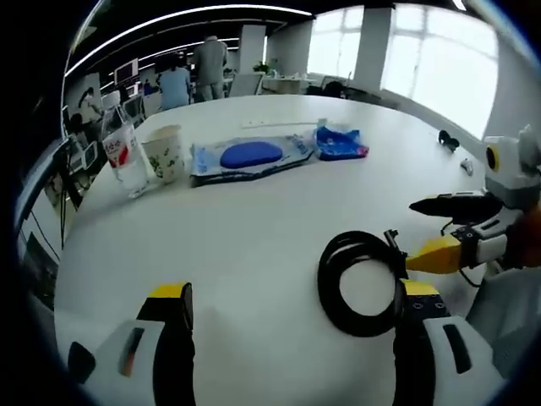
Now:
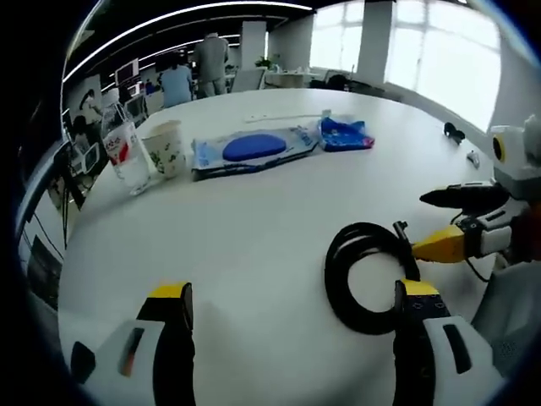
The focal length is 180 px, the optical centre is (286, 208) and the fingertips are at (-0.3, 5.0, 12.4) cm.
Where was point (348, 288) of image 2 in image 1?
[340, 293]
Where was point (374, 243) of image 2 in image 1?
[365, 250]
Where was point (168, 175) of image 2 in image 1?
[167, 180]
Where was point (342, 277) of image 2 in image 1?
[335, 282]
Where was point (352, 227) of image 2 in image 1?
[345, 235]
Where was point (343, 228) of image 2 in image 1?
[336, 236]
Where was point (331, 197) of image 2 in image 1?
[325, 205]
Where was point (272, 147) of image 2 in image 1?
[269, 155]
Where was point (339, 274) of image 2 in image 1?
[331, 280]
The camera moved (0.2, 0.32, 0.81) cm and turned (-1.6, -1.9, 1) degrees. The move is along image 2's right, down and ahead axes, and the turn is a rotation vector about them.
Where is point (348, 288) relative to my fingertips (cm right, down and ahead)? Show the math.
Match in image 1: (340, 293)
Lens distortion: too large to triangulate
Depth ≈ 13.6 cm
Right of the camera ≈ 5.3 cm
Down from the camera ≈ 6.8 cm
Offset = (right, down, depth) - fingertips = (5.3, 6.8, 13.6) - (-0.3, 5.0, 12.4) = (5.6, 1.8, 1.2) cm
Is that point where the fingertips would close? no
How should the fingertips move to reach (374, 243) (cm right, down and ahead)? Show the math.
Match in image 1: (365, 250)
Lens distortion: small
Without the rotation = (365, 250) rotated by (1.6, 1.9, -1) degrees = (372, 244)
Shift in x = 372 - 374 = -2 px, too small to triangulate
Depth ≈ 16.8 cm
Right of the camera ≈ 9.0 cm
Down from the camera ≈ 3.6 cm
Offset = (right, down, depth) - fingertips = (9.0, 3.6, 16.8) - (-0.3, 5.0, 12.4) = (9.3, -1.4, 4.4) cm
Is that point where the fingertips would close? no
